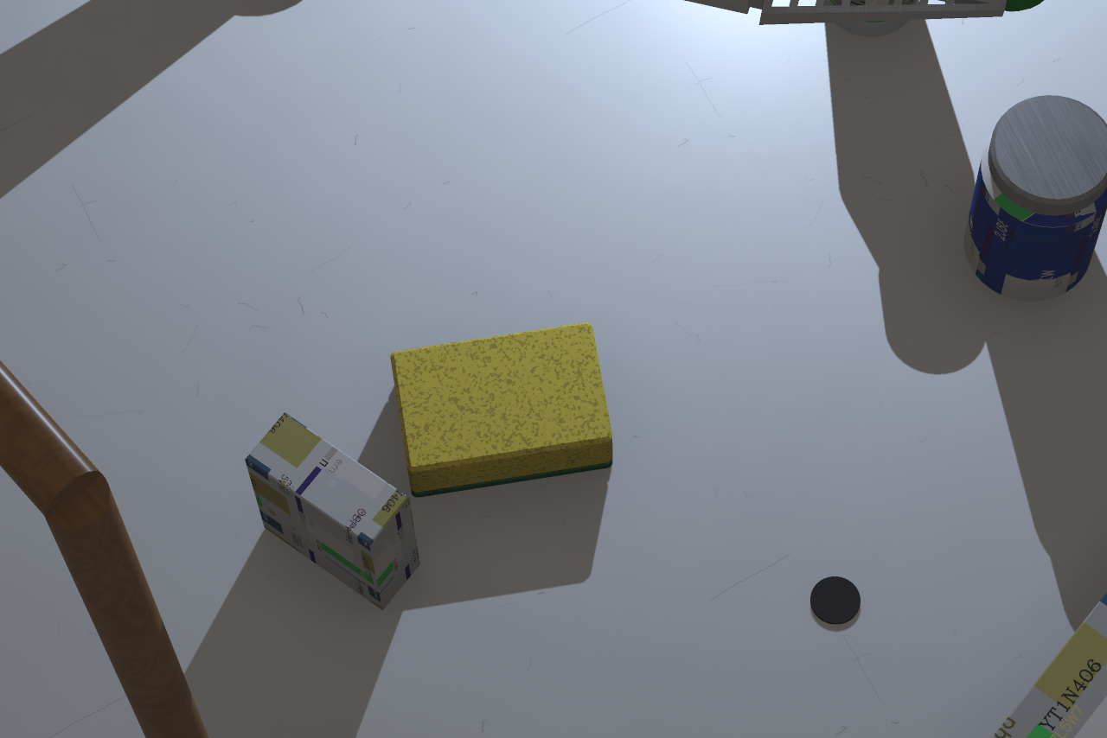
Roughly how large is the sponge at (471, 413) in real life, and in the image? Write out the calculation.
Real span: about 10.0 cm
Edge pixels: (400, 425), (603, 393)
Span in the image = sqrt((603 - 400)^2 + (425 - 393)^2) = 206 px
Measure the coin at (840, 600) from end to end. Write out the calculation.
Real span: about 2.4 cm
Edge pixels: (810, 600), (860, 600)
Span in the image = 860 - 810 = 50 px
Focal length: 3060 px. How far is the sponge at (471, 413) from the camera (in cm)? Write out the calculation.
Distance = focal length * real span / span in the image = 3060 * 10.0 / 206 = 148.5 cm
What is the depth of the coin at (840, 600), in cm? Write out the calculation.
Distance = focal length * real span / span in the image = 3060 * 2.4 / 50 = 146.9 cm
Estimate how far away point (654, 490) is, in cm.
150.9
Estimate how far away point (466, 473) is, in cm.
149.1
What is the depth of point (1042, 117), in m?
1.470
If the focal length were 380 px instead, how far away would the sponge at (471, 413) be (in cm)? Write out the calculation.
Distance = focal length * real span / span in the image = 380 * 10.0 / 206 = 18.4 cm
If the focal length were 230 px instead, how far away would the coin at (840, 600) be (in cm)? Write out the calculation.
Distance = focal length * real span / span in the image = 230 * 2.4 / 50 = 11.0 cm
